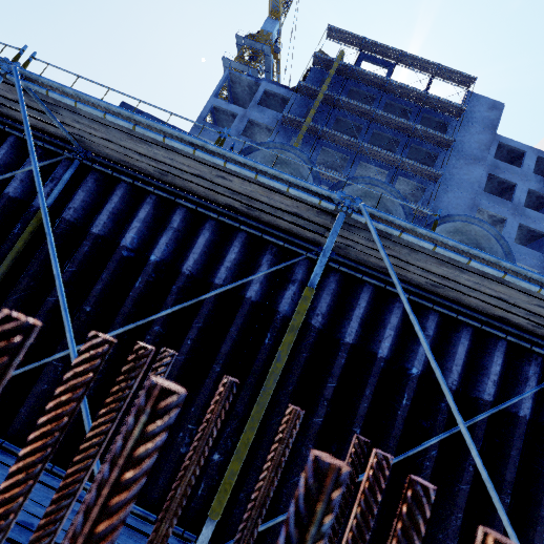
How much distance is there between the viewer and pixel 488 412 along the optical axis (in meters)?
4.20

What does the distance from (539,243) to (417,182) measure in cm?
1357

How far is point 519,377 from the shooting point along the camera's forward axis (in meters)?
4.46

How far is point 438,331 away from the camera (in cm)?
469

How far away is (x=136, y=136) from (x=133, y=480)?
4.56 metres

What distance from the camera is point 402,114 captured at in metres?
36.6

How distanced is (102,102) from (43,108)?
1.33 metres

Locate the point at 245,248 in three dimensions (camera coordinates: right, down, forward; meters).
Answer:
(-0.39, -0.34, 5.05)

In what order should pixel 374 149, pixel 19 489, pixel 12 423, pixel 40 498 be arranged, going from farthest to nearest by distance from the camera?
pixel 374 149
pixel 12 423
pixel 40 498
pixel 19 489

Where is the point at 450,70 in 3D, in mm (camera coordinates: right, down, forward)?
(18174, -20395, 34462)

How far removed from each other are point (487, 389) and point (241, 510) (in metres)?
3.56

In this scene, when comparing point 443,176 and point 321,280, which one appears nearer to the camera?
point 321,280

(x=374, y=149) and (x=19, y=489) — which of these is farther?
(x=374, y=149)

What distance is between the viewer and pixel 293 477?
160 inches

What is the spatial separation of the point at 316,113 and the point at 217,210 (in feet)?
111

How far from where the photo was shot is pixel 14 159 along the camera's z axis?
5.56 metres

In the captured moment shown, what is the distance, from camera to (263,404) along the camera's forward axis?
9.18ft

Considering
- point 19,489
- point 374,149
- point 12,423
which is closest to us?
point 19,489

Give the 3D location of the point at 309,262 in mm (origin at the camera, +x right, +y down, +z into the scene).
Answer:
(557, -139, 4935)

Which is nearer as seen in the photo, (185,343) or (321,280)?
(185,343)

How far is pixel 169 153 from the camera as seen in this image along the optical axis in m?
4.22

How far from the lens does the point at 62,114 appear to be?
452cm

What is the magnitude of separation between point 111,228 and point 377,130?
34.5 metres
